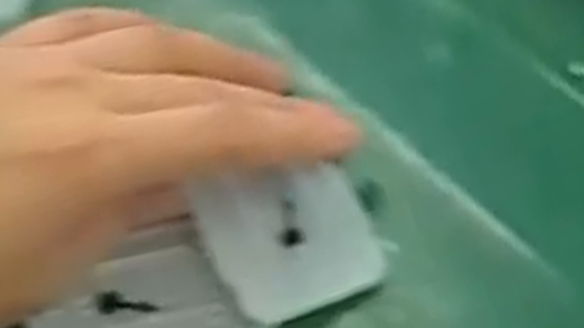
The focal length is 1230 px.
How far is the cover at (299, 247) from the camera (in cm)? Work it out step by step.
Opposite edges: (212, 267), (363, 205)
True size: about 4.7 cm
Size in the image = sqrt((363 - 212)^2 + (267 - 205)^2) = 163 px
Depth = focal length * true size / size in the image = 1230 * 4.7 / 163 = 35.5 cm
